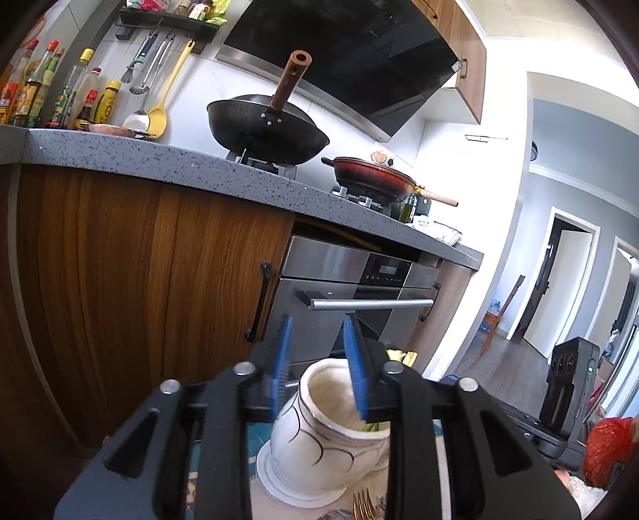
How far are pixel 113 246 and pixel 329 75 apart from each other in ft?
3.055

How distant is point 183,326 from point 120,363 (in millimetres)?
149

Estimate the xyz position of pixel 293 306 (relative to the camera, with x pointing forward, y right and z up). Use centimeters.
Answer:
(46.5, -4.3, -8.4)

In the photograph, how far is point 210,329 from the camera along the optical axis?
0.380 m

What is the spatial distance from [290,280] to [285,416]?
0.956ft

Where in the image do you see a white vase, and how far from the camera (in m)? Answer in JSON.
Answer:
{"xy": [320, 440], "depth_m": 0.131}

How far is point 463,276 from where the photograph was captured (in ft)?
3.173

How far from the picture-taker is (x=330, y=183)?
1075mm

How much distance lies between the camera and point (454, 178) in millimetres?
1139

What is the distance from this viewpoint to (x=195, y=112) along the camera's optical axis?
0.658m

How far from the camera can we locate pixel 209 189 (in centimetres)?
27.7

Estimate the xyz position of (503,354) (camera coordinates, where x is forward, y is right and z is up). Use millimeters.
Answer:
(2138, 2216, -1084)

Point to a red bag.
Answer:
[607, 448]

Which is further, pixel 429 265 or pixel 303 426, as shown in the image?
pixel 429 265

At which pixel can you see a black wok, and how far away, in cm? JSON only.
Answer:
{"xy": [268, 128], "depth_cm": 48.1}

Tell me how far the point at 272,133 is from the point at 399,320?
63.7 cm

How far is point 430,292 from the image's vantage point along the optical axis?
79.6 cm

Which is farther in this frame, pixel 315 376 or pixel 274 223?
pixel 274 223

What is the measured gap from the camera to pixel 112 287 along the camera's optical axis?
26.1cm

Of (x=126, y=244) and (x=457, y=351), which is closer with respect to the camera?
(x=126, y=244)
